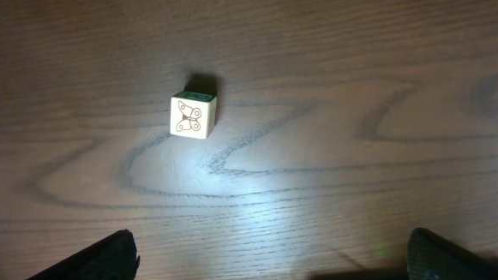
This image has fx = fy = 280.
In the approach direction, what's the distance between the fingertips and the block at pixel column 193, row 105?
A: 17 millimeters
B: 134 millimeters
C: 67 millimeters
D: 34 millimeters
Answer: B
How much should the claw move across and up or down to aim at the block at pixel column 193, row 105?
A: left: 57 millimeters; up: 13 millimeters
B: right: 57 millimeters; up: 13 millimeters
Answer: A
